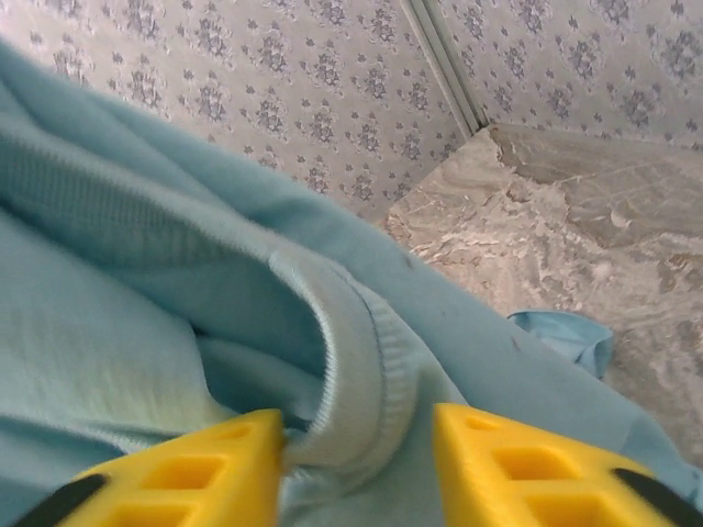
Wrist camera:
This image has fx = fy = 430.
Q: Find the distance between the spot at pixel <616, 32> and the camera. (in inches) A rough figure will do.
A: about 18 in
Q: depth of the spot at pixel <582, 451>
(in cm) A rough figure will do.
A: about 7 cm
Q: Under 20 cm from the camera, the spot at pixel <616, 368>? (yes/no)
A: no
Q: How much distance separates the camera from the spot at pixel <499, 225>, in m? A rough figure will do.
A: about 0.54 m
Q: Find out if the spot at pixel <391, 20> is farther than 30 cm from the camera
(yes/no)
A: yes
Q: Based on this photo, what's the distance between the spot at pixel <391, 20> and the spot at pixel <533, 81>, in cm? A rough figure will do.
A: about 24 cm
